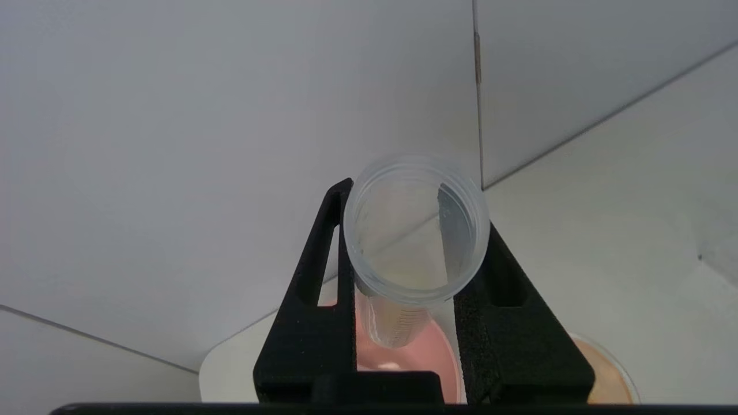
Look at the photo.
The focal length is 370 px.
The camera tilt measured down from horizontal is 54°.
